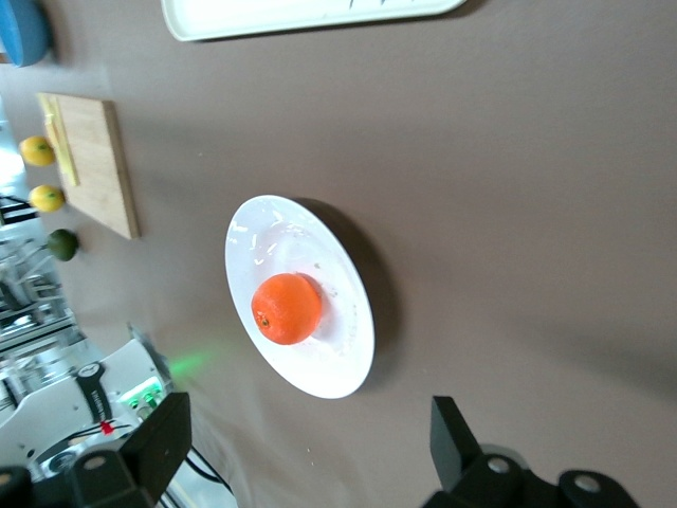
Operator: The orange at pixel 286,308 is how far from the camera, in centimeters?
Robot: Maybe 40.2 centimeters.
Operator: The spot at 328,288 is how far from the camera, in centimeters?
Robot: Maybe 42.3 centimeters.
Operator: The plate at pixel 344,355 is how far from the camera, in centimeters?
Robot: Maybe 41.7 centimeters.
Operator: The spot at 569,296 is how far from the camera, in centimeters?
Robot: Maybe 26.8 centimeters.
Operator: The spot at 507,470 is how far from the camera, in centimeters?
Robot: Maybe 10.1 centimeters.
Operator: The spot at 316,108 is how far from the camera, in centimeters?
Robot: Maybe 36.5 centimeters.
